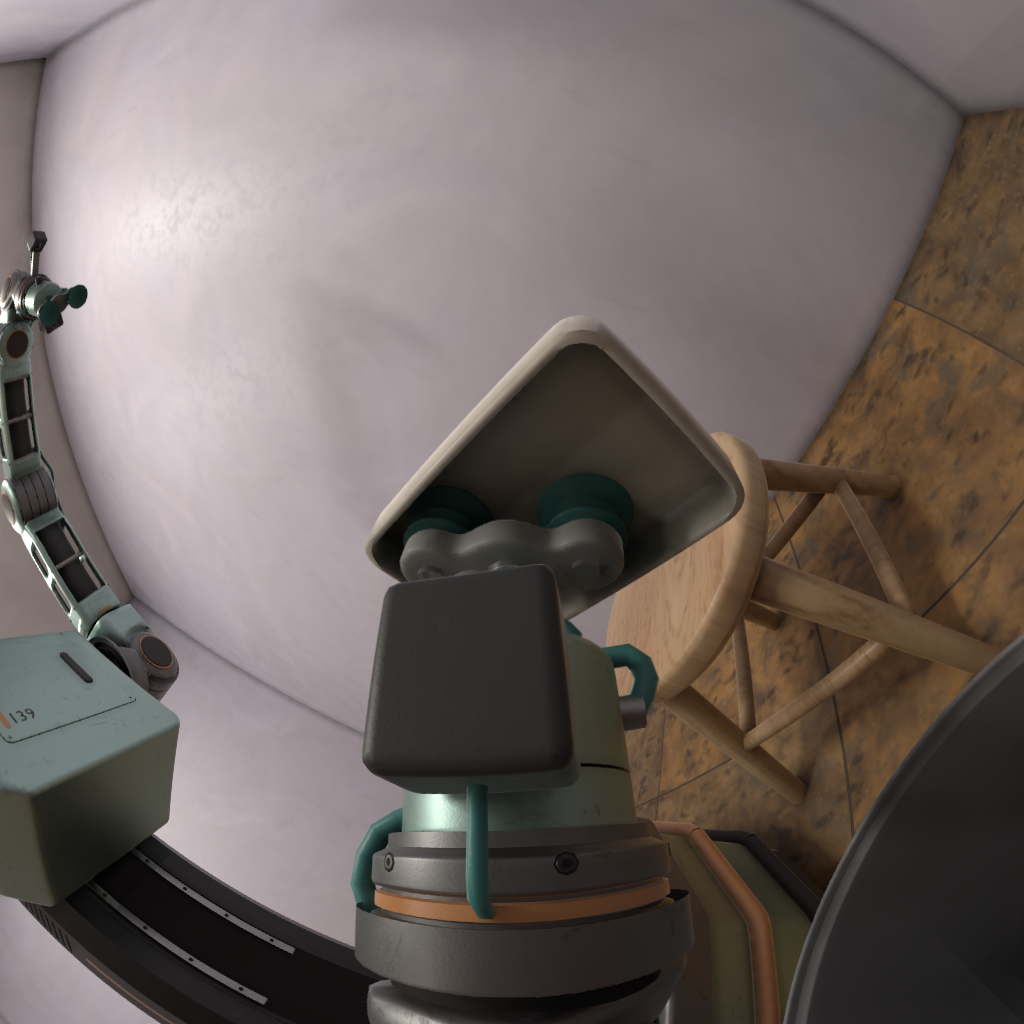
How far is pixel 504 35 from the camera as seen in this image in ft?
1.327

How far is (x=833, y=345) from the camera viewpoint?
1.879ft

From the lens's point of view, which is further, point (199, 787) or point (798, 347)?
point (199, 787)

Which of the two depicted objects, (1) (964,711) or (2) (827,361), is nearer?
(1) (964,711)

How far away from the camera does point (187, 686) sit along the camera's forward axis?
1.860 meters

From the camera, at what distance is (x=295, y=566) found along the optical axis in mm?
1286

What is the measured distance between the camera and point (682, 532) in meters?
0.135

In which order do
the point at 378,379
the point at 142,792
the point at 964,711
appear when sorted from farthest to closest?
the point at 378,379 > the point at 142,792 > the point at 964,711

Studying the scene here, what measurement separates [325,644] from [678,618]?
1.525 meters

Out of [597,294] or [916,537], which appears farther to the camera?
[597,294]

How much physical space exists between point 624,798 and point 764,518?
275mm

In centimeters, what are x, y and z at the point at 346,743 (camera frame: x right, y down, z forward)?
(-84.5, 118.2, 197.9)

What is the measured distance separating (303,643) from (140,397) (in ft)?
3.596

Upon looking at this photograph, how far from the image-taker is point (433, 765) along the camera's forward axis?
5.5 centimetres

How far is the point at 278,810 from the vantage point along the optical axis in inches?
62.96

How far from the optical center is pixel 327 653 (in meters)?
1.583

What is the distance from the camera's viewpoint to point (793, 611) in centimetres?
28.6

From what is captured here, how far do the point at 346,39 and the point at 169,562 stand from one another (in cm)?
200.4

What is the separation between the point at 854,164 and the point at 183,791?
302.1cm

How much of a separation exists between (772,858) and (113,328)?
182.4 centimetres

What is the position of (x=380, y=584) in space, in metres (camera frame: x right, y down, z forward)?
(-0.369, 0.204, 1.215)

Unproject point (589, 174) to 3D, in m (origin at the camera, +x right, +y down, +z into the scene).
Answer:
(0.115, -0.502, 0.531)

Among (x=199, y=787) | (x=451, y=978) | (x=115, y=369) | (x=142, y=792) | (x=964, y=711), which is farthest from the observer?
(x=199, y=787)
